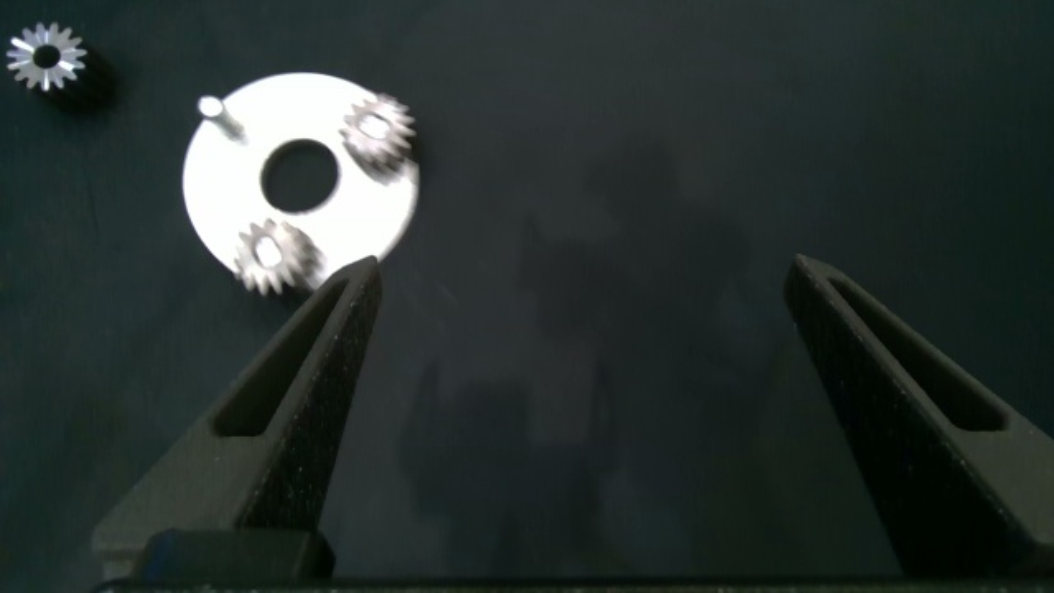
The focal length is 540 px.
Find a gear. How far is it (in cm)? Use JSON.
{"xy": [275, 264], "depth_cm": 29.1}
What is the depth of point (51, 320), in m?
0.311
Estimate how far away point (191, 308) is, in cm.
31.8
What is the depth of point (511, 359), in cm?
33.0
